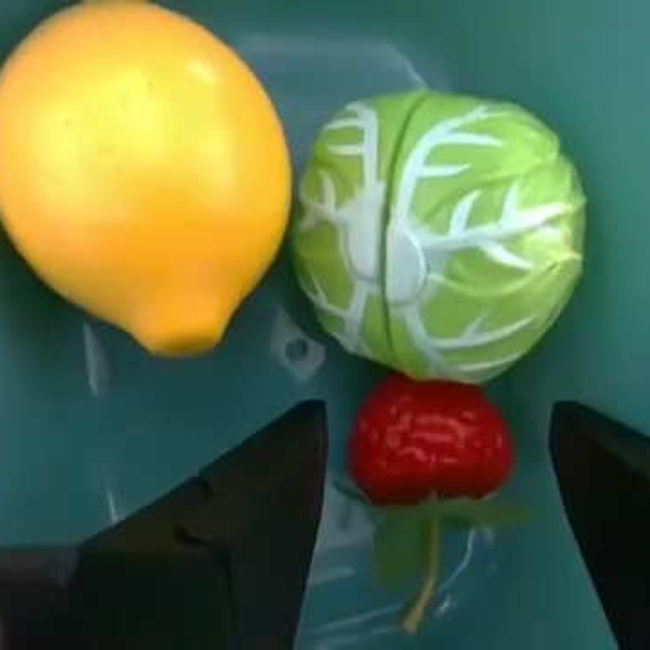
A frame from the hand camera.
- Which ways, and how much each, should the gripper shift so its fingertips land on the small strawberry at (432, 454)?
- left 0.3 cm / down 0.2 cm / back 0.3 cm
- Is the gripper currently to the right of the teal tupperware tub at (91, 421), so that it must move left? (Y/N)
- Y
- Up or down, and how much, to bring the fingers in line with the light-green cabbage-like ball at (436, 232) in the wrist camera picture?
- up 3.9 cm
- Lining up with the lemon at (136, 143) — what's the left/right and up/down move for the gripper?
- left 4.4 cm / up 5.2 cm
